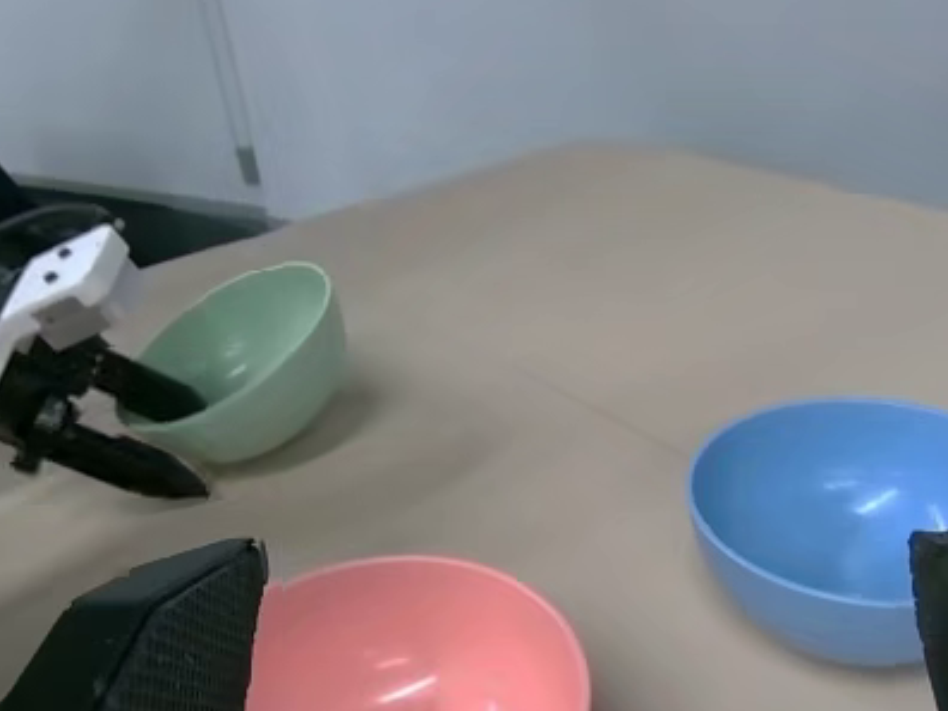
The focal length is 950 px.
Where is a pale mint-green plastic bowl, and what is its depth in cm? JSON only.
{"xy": [259, 343], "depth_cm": 52.8}
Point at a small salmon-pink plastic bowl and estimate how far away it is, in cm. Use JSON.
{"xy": [420, 702], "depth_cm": 32.4}
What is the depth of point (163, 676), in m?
0.074
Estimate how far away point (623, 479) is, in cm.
44.4
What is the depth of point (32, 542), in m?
0.445
